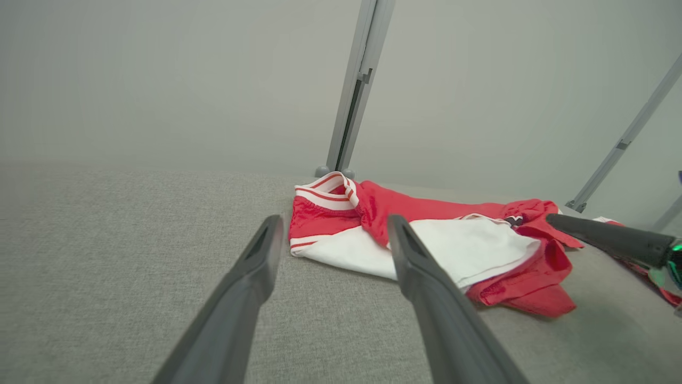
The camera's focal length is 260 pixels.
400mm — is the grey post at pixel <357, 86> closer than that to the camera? No.
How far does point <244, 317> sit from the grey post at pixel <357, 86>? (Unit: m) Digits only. 0.657
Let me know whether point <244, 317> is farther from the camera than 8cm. No.
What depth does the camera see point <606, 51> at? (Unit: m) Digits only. 0.702
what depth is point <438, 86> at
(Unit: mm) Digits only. 666
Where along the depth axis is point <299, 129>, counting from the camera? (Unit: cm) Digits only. 64.6
